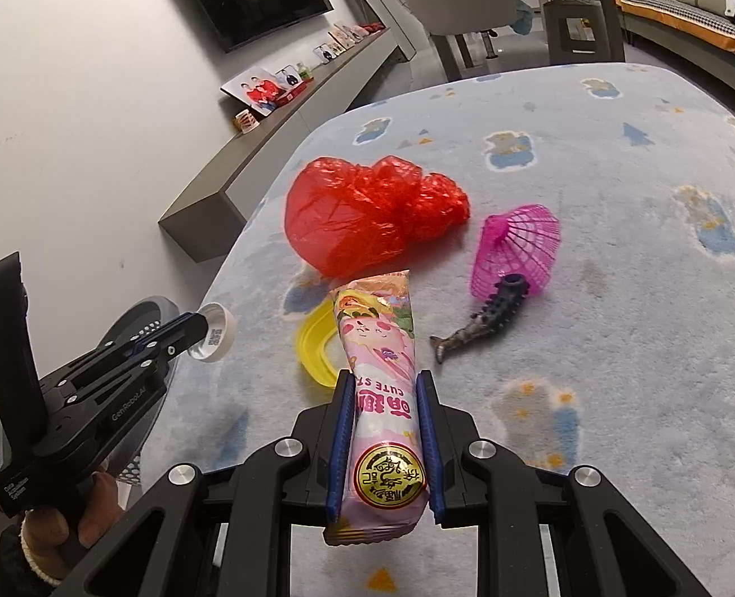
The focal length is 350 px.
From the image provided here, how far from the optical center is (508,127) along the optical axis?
0.350 meters

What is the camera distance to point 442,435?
0.272 feet

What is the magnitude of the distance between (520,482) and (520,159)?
0.323 m

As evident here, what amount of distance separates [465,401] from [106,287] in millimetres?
998

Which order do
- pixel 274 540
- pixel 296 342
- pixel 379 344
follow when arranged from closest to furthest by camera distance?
1. pixel 274 540
2. pixel 379 344
3. pixel 296 342

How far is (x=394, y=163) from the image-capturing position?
0.246 meters

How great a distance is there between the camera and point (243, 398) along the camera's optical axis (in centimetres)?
25.3

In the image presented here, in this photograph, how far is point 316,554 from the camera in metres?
0.156

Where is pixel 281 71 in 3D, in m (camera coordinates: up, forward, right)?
(1.109, 1.394, -0.430)

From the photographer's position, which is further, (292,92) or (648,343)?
(292,92)

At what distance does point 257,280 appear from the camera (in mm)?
349

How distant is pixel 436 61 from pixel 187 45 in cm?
217.8

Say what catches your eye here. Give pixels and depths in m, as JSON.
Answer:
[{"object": "pink snack wrapper", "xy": [382, 370], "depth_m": 0.111}, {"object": "small dark fish-shaped toy", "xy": [486, 322], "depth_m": 0.196}, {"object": "pale blue fleecy cover", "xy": [664, 235], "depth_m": 0.182}]

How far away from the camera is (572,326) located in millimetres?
180

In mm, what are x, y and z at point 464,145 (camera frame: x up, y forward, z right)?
(175, 356, 109)

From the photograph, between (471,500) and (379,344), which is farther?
(379,344)

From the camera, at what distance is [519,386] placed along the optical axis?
174 mm

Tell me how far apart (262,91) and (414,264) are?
1397mm
